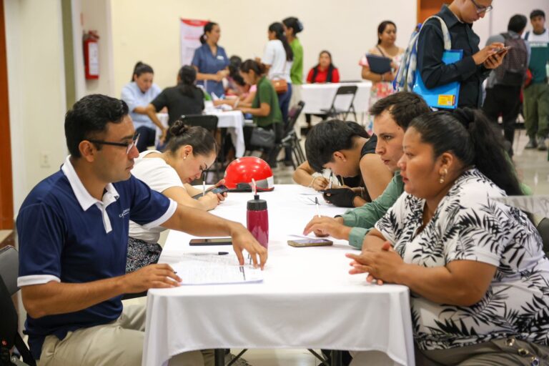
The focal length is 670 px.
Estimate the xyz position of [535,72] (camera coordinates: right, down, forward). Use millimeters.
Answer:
(3521, -1493, 9000)

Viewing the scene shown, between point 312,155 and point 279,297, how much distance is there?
1.41 m

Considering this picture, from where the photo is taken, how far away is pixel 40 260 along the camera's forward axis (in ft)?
5.89

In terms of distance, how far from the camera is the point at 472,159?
187 cm

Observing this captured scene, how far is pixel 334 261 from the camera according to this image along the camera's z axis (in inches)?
83.0

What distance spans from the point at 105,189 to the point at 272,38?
7083mm

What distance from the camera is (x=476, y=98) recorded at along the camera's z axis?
11.6ft

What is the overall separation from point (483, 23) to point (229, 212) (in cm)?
1149

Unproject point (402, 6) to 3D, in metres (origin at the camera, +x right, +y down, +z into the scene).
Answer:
(2.46, -3.39, 12.74)

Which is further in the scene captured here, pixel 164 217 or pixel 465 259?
pixel 164 217

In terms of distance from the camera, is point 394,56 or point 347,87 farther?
point 347,87

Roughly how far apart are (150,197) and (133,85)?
594 centimetres

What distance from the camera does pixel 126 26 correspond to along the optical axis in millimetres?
11992

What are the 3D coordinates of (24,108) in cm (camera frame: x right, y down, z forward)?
(-230, -69, 613)

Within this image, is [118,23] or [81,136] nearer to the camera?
[81,136]

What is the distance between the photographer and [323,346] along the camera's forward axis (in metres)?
1.80

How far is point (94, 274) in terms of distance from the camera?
6.58 feet

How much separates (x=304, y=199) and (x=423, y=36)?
105cm

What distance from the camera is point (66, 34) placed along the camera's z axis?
6.96 m

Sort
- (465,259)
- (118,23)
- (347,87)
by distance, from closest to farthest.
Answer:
(465,259) < (347,87) < (118,23)

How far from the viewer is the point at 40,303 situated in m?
1.80

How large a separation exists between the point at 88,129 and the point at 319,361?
1656 mm

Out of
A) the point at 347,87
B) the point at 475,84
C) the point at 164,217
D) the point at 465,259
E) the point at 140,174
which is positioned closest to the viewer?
the point at 465,259
